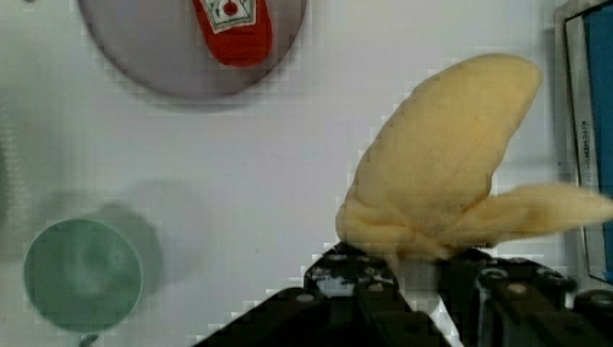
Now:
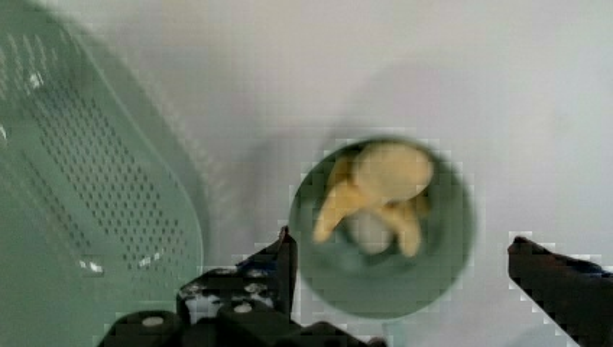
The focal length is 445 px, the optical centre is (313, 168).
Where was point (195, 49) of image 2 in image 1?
out of view
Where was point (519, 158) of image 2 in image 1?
out of view
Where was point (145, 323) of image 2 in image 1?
on the gripper
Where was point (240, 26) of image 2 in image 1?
out of view
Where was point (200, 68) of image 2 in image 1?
out of view
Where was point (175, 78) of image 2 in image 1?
out of view
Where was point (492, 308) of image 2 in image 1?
out of view
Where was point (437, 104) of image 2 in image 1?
out of view
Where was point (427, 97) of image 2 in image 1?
out of view
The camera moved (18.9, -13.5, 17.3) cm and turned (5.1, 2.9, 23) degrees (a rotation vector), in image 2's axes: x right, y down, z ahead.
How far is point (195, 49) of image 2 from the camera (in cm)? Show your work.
Match in image 1: out of view, so can't triangulate
Depth ≈ 34.2 cm
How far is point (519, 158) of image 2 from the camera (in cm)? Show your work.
Match in image 1: out of view, so can't triangulate
Depth ≈ 33.6 cm
